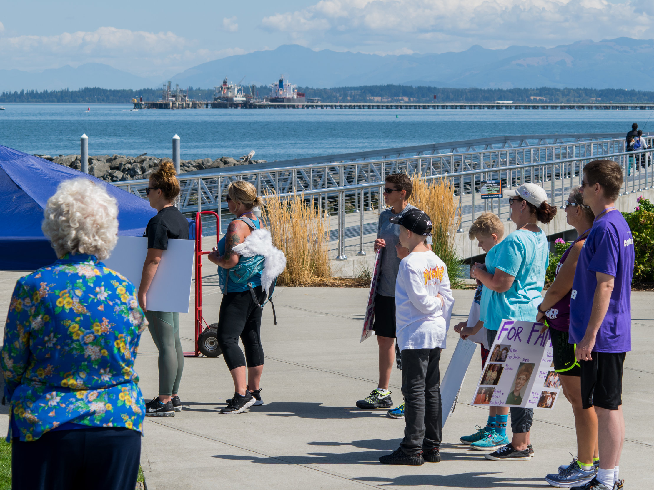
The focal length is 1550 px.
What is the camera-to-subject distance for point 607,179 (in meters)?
7.91

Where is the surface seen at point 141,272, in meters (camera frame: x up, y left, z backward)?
(-0.20, 1.35, -11.33)

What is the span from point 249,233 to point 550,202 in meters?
22.1

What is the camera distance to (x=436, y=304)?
9012 millimetres

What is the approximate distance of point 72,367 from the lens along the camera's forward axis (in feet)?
17.3

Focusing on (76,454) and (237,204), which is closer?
(76,454)

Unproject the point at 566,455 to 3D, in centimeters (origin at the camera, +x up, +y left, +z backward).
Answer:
(-131, -149, -962)

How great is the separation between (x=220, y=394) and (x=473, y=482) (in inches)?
162

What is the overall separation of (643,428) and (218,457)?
310cm

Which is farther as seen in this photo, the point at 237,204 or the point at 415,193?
the point at 415,193

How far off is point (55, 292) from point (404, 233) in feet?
13.6

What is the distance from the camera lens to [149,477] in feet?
28.5

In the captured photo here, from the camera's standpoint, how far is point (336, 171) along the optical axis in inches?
2109

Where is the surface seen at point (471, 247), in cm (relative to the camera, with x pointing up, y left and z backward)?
(-4, -251, -2691)

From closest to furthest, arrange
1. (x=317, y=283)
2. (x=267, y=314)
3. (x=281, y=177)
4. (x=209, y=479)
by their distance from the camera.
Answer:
(x=209, y=479) → (x=267, y=314) → (x=317, y=283) → (x=281, y=177)

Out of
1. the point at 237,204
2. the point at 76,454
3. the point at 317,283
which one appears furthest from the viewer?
the point at 317,283

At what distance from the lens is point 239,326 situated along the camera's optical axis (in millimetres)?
11325

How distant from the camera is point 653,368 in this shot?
548 inches

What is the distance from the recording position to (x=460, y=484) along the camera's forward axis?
28.2 feet

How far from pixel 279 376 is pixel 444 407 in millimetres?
3903

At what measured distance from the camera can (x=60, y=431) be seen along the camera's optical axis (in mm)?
5182

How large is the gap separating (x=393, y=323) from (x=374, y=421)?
2.38ft

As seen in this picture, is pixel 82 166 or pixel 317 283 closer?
pixel 317 283
